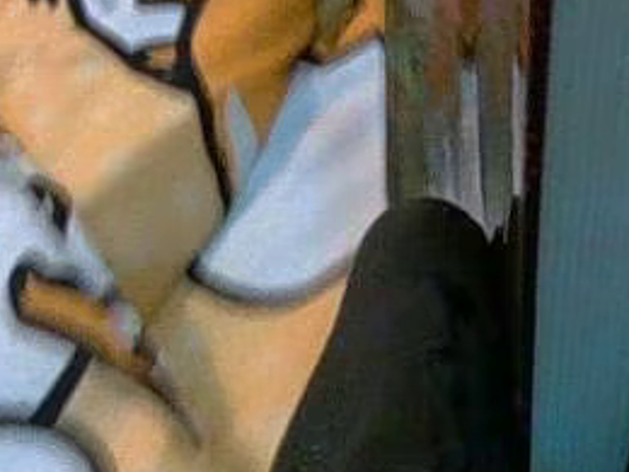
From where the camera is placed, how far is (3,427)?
0.830 feet

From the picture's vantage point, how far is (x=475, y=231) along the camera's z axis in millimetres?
79

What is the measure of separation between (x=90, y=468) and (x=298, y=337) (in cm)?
6.6

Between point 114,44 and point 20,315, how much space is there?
12.8 cm

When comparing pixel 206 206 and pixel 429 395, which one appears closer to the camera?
pixel 429 395

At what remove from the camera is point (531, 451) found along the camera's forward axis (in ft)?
0.208

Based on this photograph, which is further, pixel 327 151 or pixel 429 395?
pixel 327 151

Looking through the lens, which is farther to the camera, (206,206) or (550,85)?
(206,206)

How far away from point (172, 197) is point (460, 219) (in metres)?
0.250

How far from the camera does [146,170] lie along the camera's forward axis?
32.3 centimetres

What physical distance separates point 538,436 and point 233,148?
283 mm

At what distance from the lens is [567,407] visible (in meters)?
0.062

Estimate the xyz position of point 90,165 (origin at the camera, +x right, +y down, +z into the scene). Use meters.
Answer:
(-0.069, -0.023, 0.323)

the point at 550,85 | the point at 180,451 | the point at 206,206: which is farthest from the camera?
the point at 206,206

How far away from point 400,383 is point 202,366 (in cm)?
23.3

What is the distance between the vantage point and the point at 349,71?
354mm

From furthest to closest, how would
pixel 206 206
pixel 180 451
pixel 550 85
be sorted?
pixel 206 206, pixel 180 451, pixel 550 85

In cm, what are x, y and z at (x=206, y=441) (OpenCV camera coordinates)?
(-2.6, 5.2, 26.4)

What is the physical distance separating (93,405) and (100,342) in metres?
0.020

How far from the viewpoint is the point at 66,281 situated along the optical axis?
282mm

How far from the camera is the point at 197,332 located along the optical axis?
0.302 metres

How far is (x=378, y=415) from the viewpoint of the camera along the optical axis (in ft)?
0.205

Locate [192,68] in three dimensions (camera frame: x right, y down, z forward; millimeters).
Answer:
(-41, -59, 347)
